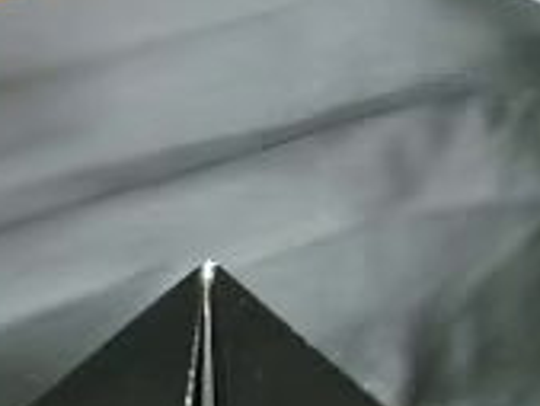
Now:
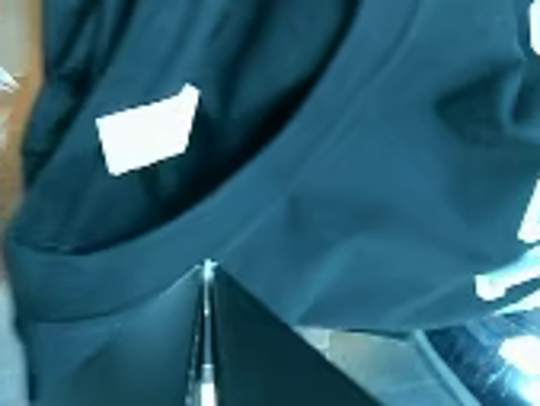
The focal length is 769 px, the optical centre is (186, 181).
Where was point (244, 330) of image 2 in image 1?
on the gripper
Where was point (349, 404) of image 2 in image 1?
on the gripper
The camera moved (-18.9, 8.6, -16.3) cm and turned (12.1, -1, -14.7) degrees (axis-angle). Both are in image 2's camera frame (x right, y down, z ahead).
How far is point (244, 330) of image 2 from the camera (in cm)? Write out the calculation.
Same point in image 1: it moves with the camera, so can't triangulate
Estimated depth ≈ 12.9 cm
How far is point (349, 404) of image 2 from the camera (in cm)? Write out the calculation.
Same point in image 1: it moves with the camera, so can't triangulate
Estimated depth ≈ 10.5 cm
